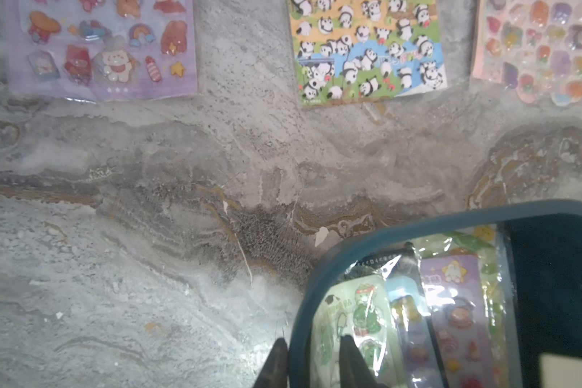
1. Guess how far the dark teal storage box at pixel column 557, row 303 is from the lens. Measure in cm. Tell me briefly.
I'd say 12.9 centimeters.
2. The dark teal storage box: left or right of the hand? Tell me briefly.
Hmm, right.
